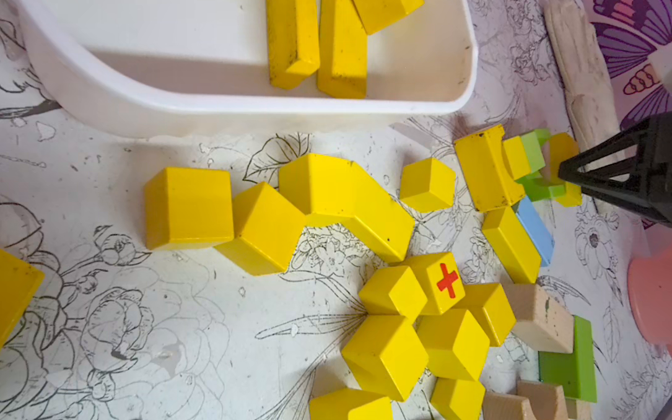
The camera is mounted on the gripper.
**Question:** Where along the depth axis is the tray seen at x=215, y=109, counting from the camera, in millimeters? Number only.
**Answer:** 138

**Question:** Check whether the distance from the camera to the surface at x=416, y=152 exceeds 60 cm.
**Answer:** no

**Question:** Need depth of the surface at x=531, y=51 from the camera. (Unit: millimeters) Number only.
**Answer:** 486

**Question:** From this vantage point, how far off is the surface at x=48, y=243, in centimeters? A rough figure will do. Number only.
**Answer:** 15

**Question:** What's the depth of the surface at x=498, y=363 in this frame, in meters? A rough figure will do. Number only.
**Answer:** 0.34

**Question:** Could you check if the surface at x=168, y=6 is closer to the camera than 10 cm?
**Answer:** no

